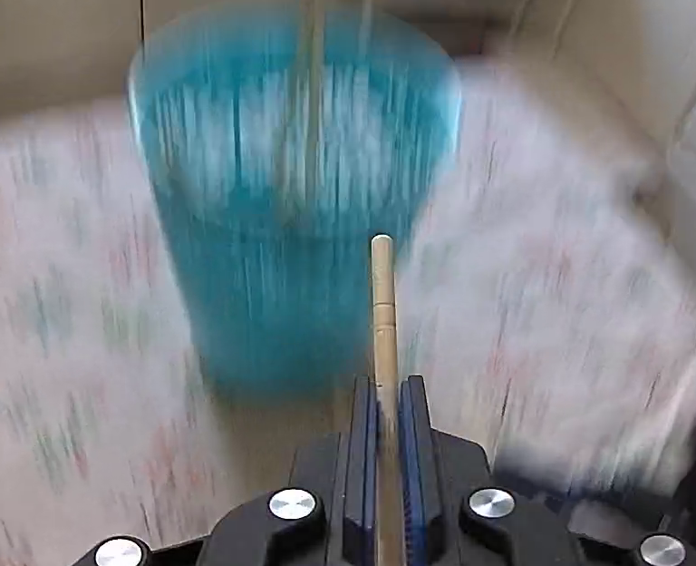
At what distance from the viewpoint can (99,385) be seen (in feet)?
0.942

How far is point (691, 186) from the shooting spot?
0.756 m

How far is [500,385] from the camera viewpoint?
0.331m

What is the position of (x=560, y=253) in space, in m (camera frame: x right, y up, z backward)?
(0.164, 0.022, -0.408)

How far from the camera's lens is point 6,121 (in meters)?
0.979

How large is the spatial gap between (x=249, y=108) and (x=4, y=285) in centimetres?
20.3

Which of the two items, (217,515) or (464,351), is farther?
(464,351)

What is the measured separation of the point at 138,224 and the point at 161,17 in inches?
33.55

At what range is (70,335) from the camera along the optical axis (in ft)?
0.985

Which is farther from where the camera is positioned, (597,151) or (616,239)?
(597,151)

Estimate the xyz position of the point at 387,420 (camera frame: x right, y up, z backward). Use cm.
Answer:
(0.9, -3.1, -12.3)

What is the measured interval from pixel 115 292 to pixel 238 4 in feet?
3.047

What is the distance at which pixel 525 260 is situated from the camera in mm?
398

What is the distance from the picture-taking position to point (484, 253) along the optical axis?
396 mm

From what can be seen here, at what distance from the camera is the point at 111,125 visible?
408 mm

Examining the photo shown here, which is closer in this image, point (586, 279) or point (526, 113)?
point (586, 279)

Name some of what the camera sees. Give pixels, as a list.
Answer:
- blue basket [293,206]

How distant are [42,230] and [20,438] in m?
0.147
